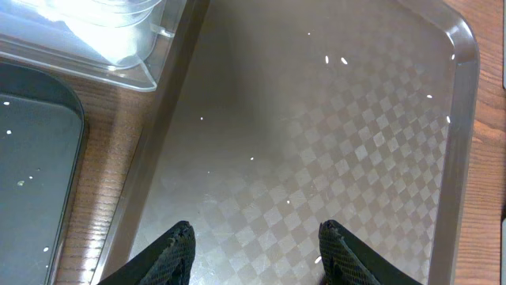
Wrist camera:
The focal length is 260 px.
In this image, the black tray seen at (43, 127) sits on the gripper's left.
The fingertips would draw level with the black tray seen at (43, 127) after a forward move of 7 centimetres.
